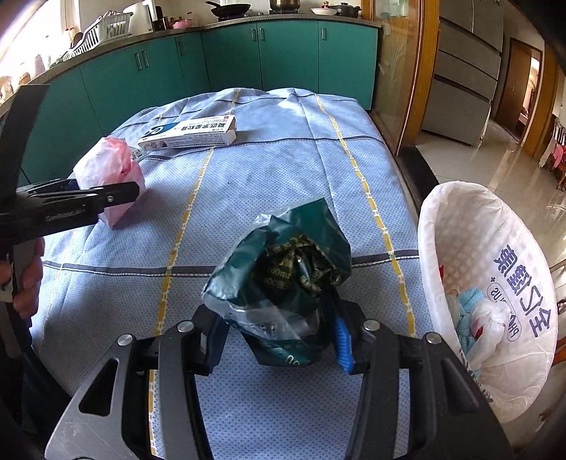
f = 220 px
the green wrapper depth estimate: 3.1 inches
the surface at [377, 187] depth from viewpoint: 7.3 inches
far object the surface at [396, 322] vs the surface at [177, 329]: the surface at [396, 322]
